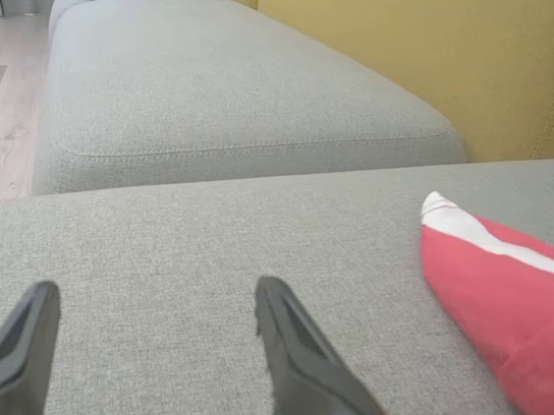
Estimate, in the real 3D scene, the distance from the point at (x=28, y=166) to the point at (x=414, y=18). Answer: 37.7 inches
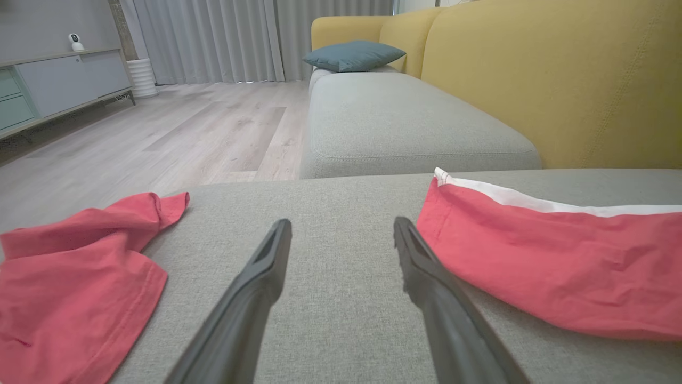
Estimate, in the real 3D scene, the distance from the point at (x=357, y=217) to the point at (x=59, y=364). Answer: 10.3 inches
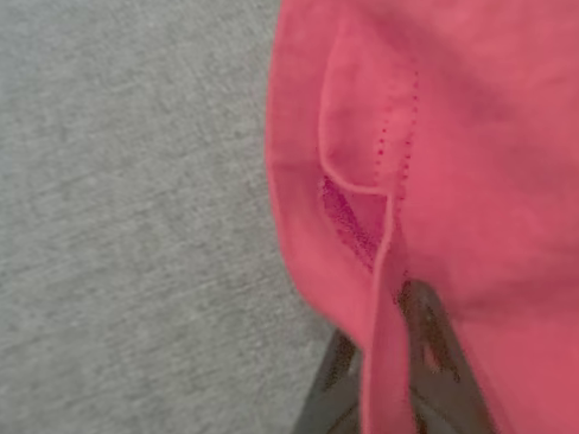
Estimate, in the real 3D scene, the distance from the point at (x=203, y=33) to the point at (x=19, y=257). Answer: 2.3 inches
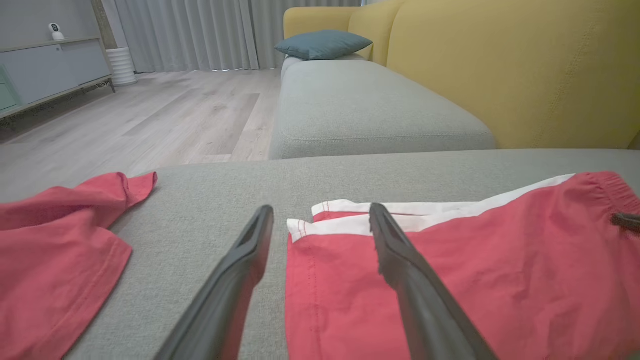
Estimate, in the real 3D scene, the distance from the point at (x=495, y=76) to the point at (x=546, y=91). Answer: 6.2 inches
